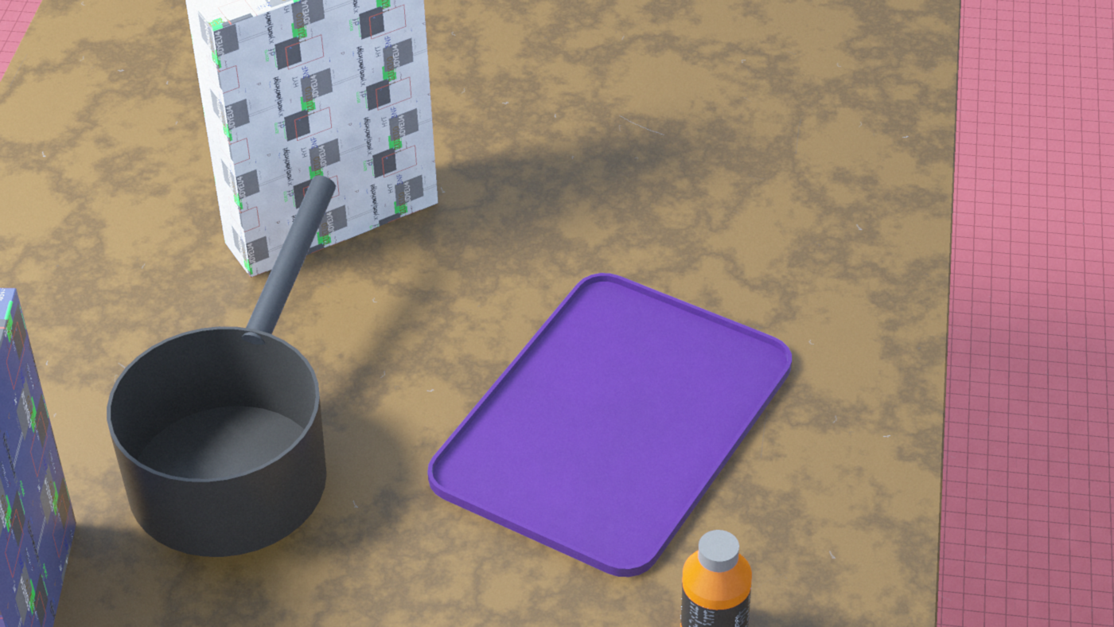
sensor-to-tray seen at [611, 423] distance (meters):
1.91
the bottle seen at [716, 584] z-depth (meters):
1.68
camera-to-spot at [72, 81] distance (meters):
2.25
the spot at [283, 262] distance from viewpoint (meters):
1.90
